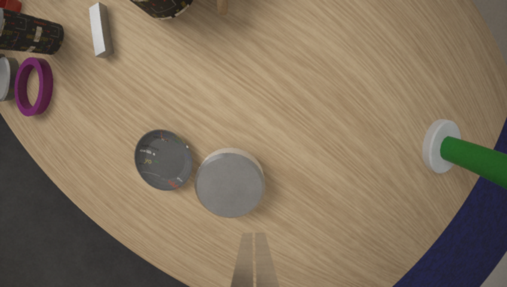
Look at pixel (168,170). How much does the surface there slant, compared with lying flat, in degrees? 0
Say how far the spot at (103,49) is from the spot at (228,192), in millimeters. 246
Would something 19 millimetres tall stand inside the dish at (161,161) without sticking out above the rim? No.
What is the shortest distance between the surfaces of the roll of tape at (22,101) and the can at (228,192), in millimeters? 286
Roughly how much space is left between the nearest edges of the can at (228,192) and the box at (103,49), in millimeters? 195
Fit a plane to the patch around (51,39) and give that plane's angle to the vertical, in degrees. 0
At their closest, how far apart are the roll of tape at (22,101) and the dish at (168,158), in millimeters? 195
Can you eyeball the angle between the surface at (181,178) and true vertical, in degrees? 47
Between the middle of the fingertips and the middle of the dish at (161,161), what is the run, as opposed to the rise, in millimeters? 114
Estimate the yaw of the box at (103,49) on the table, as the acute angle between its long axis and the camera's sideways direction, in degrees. 74
